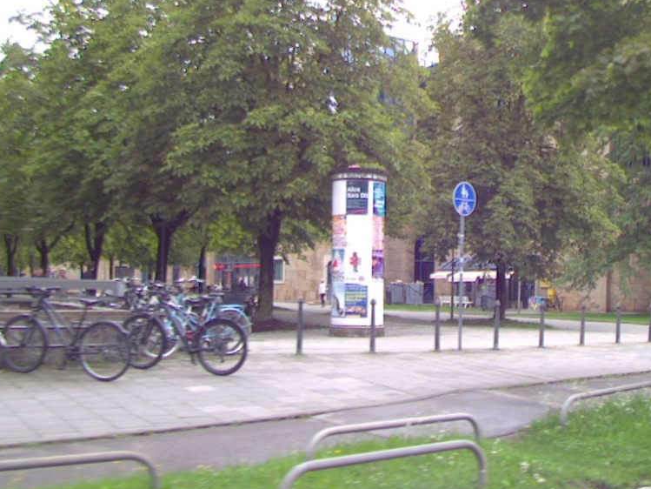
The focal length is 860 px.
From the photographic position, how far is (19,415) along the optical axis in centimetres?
828

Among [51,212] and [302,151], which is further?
[51,212]

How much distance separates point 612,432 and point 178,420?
4.17 meters

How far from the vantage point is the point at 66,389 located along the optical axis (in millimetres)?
9987

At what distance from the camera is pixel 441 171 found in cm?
2980

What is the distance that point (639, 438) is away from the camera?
7791 mm

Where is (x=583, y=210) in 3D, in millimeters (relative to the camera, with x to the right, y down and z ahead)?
(8960, -1158, 29365)

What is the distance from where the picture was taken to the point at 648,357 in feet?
50.6

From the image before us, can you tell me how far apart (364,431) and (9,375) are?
5.38m

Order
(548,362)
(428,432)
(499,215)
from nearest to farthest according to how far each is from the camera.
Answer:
1. (428,432)
2. (548,362)
3. (499,215)

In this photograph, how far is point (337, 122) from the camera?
2236cm

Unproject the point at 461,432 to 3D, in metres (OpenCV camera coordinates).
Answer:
(1.22, 1.60, 7.51)

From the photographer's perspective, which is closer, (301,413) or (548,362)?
(301,413)

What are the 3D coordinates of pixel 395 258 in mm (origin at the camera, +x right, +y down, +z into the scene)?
(5164, 984, 62122)

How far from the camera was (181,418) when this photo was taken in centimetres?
854

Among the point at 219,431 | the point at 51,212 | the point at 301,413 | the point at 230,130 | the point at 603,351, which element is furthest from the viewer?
the point at 51,212

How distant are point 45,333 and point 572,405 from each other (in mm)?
6511

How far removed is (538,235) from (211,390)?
22851 mm

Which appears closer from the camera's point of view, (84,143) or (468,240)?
(84,143)

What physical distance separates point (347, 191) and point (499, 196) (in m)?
8.55

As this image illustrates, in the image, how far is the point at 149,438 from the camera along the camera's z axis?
303 inches

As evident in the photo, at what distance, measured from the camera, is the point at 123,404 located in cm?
911

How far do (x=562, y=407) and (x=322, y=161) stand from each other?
14.1m
